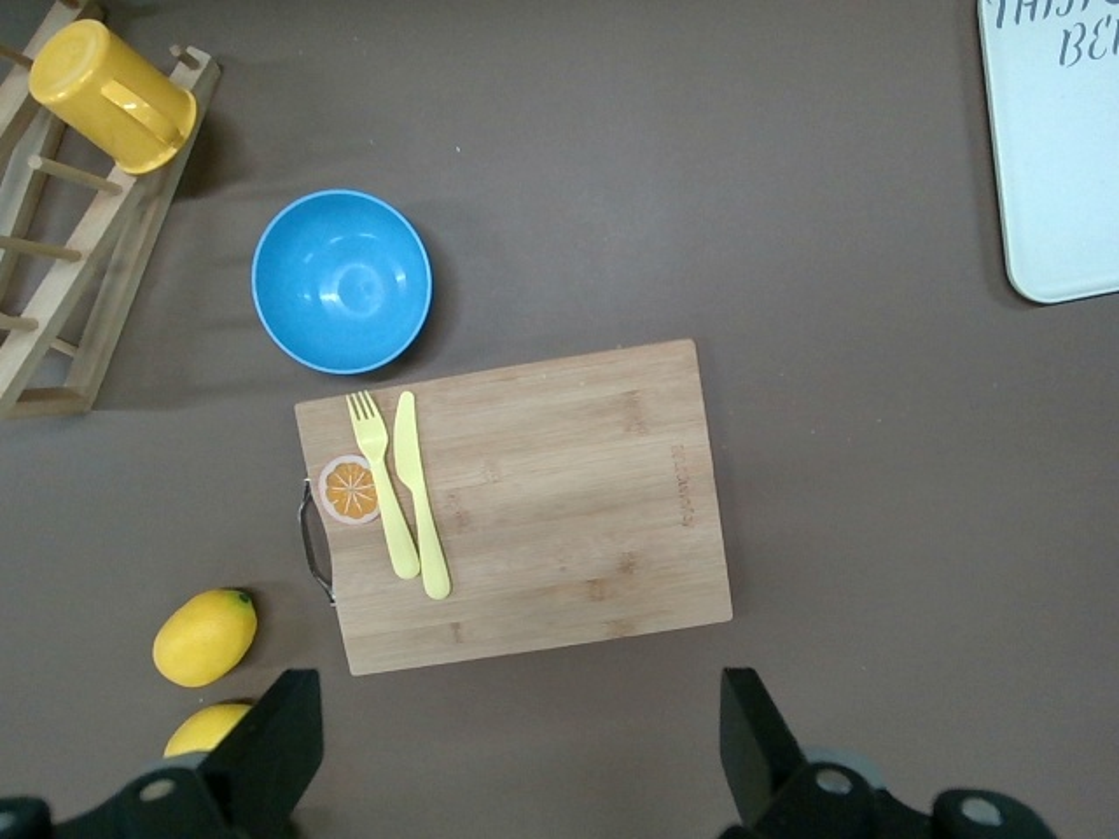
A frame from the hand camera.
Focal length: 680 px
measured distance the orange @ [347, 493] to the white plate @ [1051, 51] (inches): 26
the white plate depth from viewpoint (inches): 21
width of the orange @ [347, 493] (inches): 2
